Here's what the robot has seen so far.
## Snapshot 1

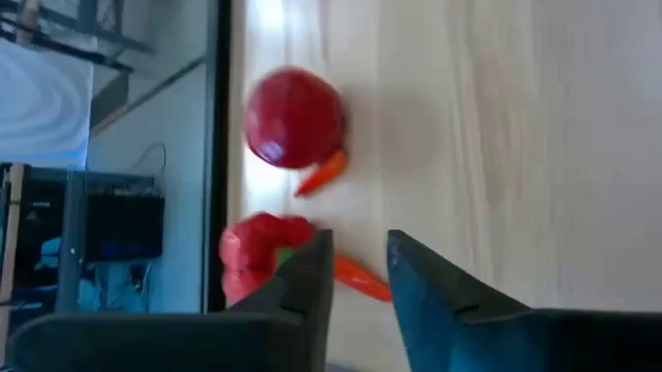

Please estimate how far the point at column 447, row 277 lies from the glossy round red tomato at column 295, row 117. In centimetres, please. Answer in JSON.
{"result_cm": 15.2}
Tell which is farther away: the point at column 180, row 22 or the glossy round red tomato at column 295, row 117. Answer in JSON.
{"result": "point at column 180, row 22"}
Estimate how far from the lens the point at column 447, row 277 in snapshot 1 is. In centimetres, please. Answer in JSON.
{"result_cm": 7.2}
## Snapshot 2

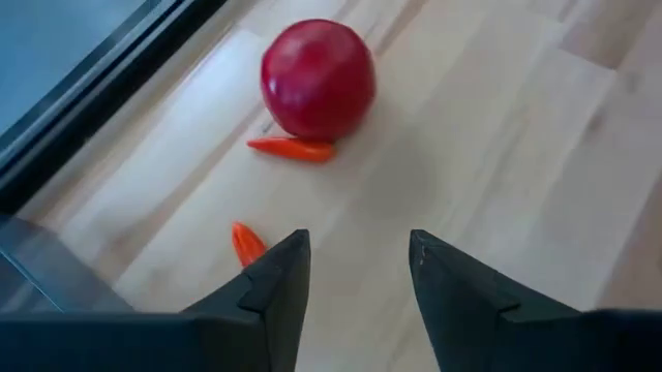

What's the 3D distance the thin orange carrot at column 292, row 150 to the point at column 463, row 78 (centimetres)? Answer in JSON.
{"result_cm": 12.4}
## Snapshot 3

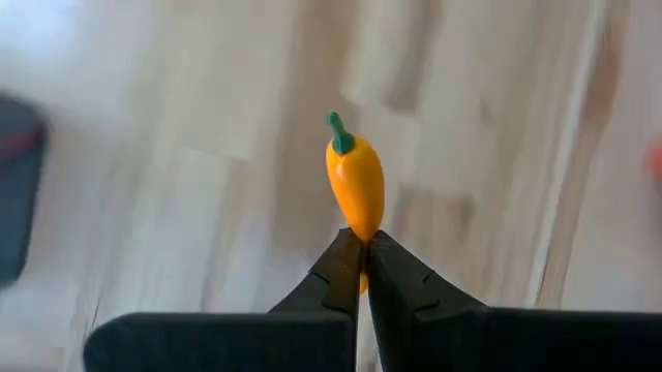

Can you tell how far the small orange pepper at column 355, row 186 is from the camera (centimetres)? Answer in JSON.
{"result_cm": 9.9}
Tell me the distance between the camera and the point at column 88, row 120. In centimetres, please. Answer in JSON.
{"result_cm": 20.3}
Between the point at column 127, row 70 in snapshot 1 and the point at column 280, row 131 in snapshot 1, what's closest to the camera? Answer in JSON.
{"result": "point at column 280, row 131 in snapshot 1"}
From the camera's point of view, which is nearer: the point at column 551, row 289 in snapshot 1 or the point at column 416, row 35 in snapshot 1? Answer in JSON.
{"result": "point at column 551, row 289 in snapshot 1"}
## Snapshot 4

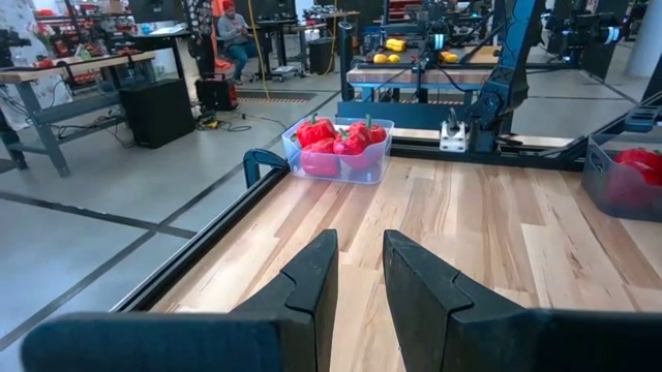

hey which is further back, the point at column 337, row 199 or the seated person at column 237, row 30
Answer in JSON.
{"result": "seated person at column 237, row 30"}
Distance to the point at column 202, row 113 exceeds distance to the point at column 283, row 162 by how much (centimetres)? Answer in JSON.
{"result_cm": 337.7}
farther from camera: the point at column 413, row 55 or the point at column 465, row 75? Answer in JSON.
{"result": "point at column 413, row 55"}
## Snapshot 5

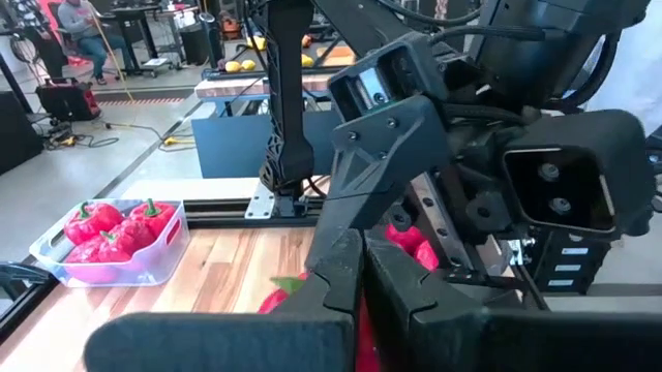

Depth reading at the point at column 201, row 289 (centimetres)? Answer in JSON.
{"result_cm": 51.2}
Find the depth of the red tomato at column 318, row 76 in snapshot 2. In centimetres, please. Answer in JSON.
{"result_cm": 17.1}
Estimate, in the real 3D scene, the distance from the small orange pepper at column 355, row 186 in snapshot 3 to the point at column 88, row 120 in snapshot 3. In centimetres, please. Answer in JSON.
{"result_cm": 19.3}
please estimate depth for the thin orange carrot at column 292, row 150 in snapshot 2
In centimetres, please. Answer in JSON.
{"result_cm": 20.8}
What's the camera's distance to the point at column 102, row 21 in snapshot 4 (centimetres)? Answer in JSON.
{"result_cm": 341.6}
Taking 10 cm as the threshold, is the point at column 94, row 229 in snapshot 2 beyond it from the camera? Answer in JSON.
{"result": true}
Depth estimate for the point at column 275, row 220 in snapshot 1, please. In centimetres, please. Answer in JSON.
{"result_cm": 22.4}
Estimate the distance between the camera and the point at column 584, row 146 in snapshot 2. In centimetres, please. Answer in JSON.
{"result_cm": 19.7}
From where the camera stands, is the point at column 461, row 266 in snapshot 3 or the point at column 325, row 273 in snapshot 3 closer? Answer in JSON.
{"result": "point at column 325, row 273 in snapshot 3"}
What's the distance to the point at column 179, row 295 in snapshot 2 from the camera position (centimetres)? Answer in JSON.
{"result_cm": 19.5}
